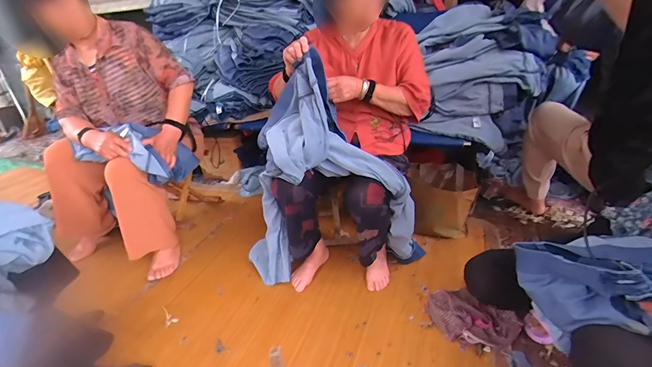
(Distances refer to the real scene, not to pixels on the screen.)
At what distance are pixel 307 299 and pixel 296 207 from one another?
331mm

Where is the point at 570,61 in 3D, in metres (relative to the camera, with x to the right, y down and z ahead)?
(1.066, -0.532, 1.470)

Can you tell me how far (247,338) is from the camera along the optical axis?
104.3cm

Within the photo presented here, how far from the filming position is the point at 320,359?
0.979 m

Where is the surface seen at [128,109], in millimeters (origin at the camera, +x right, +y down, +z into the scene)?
(-724, -270, 1235)

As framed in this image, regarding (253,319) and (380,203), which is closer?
(380,203)

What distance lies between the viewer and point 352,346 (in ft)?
3.207

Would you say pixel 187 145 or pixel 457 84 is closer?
pixel 457 84

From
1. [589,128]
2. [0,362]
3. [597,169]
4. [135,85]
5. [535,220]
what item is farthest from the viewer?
[535,220]

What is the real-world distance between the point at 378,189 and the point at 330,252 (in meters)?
0.464

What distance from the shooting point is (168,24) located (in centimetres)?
165.9

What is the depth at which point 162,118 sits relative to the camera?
130.1 centimetres

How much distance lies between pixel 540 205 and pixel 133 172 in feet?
5.364

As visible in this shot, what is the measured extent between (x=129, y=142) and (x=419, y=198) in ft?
3.425

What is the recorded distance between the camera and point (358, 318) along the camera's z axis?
1.039 metres

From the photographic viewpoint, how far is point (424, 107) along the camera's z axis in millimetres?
1078

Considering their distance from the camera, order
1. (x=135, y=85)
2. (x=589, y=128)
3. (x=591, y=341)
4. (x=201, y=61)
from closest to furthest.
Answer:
(x=591, y=341) → (x=589, y=128) → (x=135, y=85) → (x=201, y=61)

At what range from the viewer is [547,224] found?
4.413ft

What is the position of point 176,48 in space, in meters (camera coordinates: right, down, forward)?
(-0.754, -0.682, 1.703)

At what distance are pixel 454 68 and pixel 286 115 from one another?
2.136 ft

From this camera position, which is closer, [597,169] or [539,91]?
[597,169]

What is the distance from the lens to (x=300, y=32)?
60.07 inches

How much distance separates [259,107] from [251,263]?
2.338 feet
